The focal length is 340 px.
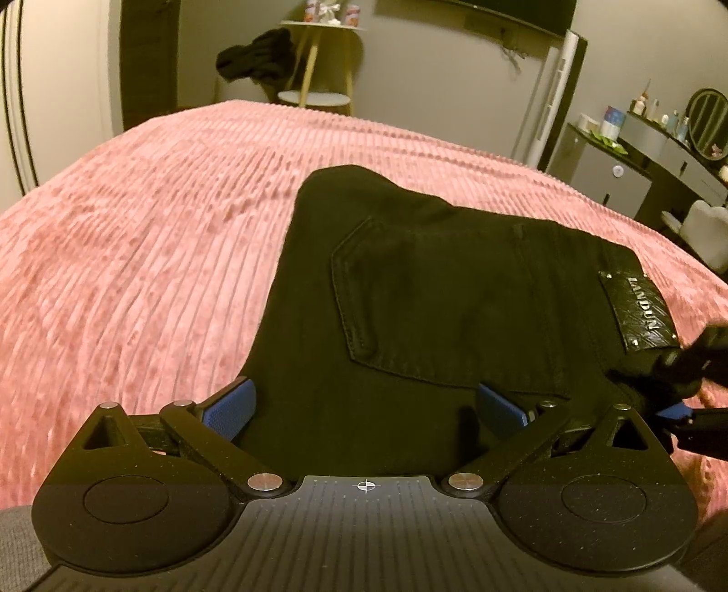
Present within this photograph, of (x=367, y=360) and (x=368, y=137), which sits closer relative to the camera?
(x=367, y=360)

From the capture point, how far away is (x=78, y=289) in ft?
0.681

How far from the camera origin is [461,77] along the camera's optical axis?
4.883 feet

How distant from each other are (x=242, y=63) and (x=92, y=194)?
1.614 meters

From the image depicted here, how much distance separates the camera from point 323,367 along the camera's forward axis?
0.159m

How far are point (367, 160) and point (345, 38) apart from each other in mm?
1520

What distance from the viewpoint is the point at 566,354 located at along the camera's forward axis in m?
0.179

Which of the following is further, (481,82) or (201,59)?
(201,59)

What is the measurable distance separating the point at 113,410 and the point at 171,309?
0.527 feet

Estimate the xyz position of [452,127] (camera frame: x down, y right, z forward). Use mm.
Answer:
(-966, 486, 1678)

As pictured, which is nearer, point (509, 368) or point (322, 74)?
point (509, 368)

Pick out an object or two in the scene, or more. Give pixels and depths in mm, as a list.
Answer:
- stitched back pocket [423,296]: 199 mm
- pink ribbed bedspread [137,255]: 248 mm

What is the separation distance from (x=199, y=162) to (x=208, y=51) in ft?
7.105

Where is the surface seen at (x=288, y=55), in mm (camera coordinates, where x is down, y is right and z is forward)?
(-1347, -418, 1477)

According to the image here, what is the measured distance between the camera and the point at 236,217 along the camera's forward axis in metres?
0.306

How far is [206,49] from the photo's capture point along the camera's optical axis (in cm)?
165.5

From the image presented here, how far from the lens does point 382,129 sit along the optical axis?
546 mm

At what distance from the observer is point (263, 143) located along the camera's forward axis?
0.435m
